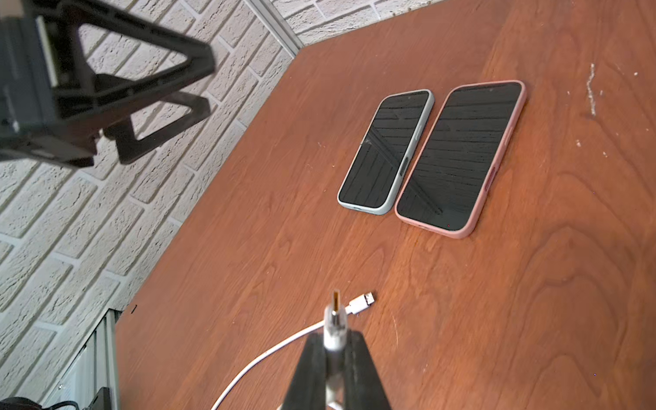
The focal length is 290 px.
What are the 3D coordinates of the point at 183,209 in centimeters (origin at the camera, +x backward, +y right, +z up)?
(-71.1, -34.2, -0.7)

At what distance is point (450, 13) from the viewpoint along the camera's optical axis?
0.396m

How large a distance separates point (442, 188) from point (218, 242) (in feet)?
1.252

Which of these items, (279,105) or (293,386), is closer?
(293,386)

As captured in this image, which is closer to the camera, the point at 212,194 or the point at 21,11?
the point at 21,11

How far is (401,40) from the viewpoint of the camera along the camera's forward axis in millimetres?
447

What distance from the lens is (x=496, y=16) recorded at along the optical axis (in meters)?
0.336

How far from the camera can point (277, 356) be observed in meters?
0.305

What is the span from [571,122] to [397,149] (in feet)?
0.502

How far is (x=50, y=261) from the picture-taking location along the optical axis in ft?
1.930

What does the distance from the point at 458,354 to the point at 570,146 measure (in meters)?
0.168

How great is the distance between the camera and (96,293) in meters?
0.646

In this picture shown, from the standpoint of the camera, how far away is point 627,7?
0.236 meters

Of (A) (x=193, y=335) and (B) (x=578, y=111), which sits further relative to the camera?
(A) (x=193, y=335)

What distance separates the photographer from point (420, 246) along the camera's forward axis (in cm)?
25.9

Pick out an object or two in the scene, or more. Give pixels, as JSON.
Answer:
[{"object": "white plastic cable", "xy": [334, 319]}]

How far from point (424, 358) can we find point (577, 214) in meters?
0.140

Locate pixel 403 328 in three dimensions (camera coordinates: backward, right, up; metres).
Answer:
(-0.235, 0.059, -0.089)
